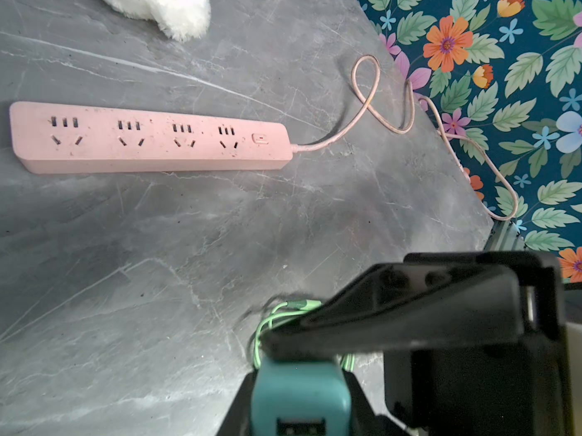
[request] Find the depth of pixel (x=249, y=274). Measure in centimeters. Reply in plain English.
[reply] 28.1 cm from the camera.
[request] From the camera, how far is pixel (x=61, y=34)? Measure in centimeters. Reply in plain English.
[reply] 26.9 cm.
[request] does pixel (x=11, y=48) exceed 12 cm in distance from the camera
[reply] Yep
